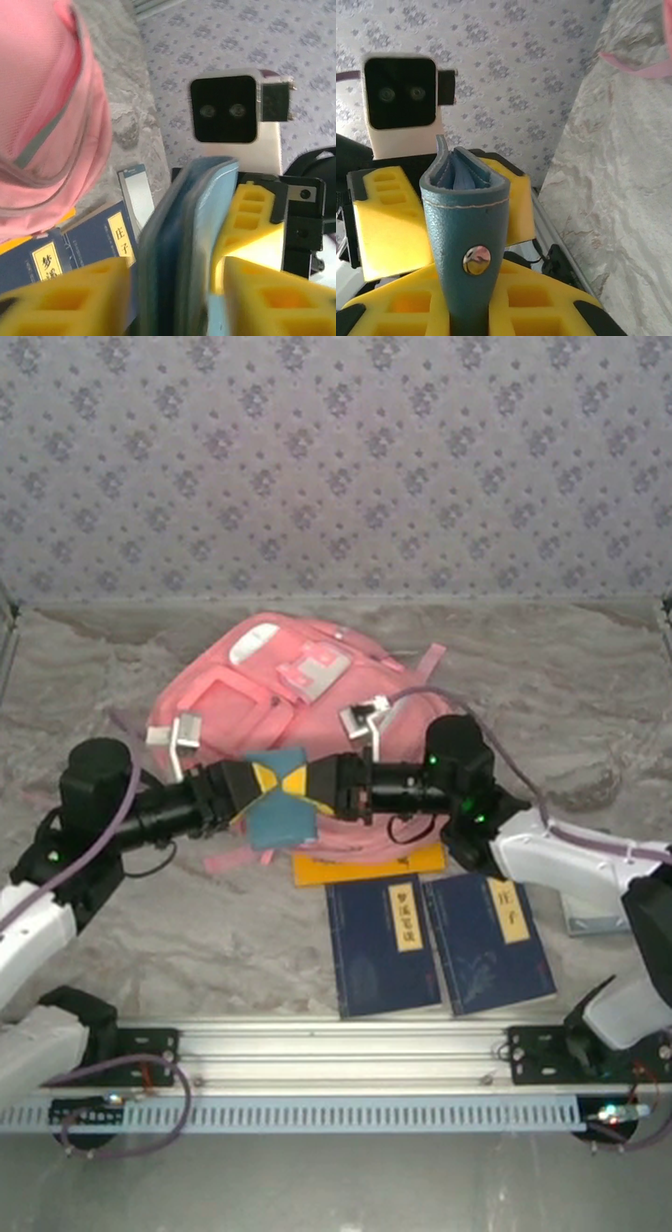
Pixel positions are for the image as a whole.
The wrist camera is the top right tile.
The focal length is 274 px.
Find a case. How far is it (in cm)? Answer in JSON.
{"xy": [467, 231], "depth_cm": 5.5}
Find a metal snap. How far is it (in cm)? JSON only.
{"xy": [477, 259], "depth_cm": 5.7}
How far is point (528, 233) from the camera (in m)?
0.116
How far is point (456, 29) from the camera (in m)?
0.558
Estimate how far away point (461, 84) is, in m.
0.600
